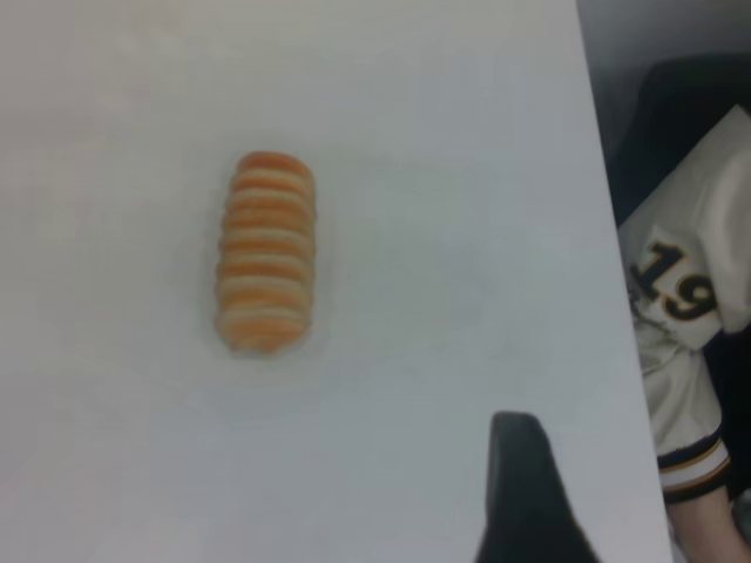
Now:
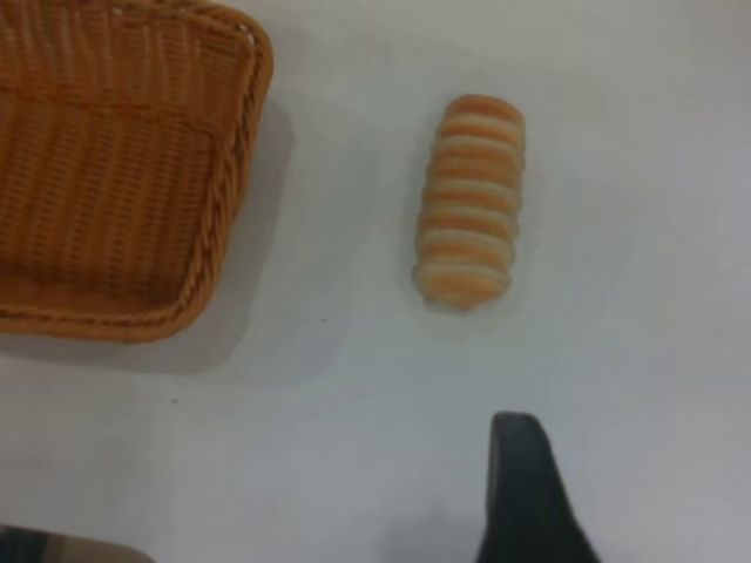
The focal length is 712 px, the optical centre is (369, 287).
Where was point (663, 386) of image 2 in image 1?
[458, 406]
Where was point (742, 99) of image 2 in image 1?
[501, 149]
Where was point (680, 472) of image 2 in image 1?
[479, 484]
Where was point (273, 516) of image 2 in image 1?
out of view
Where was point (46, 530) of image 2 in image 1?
out of view
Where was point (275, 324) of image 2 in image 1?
[71, 387]
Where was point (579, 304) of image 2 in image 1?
[377, 339]
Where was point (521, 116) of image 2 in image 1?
[308, 170]
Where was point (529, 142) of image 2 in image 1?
[321, 194]
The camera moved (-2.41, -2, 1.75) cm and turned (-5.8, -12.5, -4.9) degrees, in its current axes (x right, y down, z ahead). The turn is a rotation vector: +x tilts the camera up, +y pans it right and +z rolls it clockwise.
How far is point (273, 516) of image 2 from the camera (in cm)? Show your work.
Same point in image 1: out of view, so can't triangulate
Depth ≈ 41.7 cm
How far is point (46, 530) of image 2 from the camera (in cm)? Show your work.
Same point in image 1: out of view, so can't triangulate
Depth ≈ 41.1 cm
